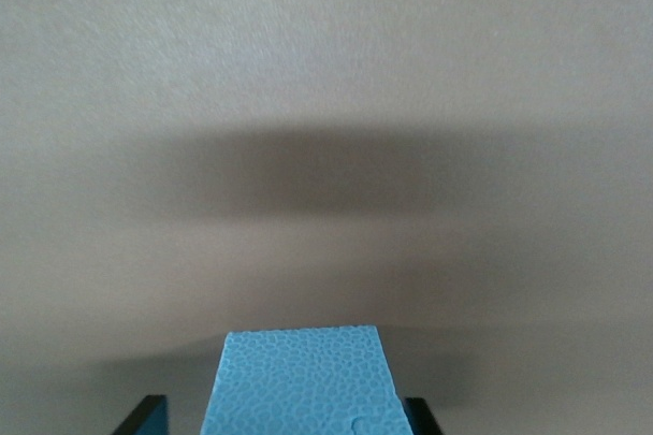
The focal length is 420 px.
move needed by the fingertips to reach the blue block at (303, 405), gripper frame
Roughly is fine.
Approximately 1 cm right, 2 cm up and 3 cm back.

